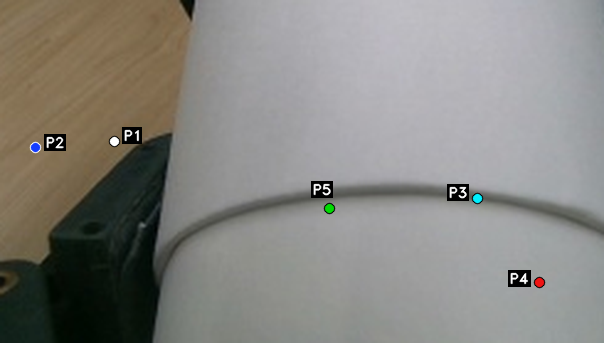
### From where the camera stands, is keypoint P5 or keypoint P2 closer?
Out of keypoint P5 and keypoint P2, closest to the camera is keypoint P5.

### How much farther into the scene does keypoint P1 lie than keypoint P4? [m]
The additional distance from the camera to keypoint P1, beyond keypoint P4, is 0.317 metres.

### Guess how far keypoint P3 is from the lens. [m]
The camera's distance to keypoint P3 comes out to 0.052 metres.

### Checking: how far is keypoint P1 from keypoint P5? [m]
distance from keypoint P1 to keypoint P5 is roughly 0.341 metres

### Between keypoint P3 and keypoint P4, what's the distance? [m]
The Euclidean distance from keypoint P3 to keypoint P4 measures 0.010 metres.

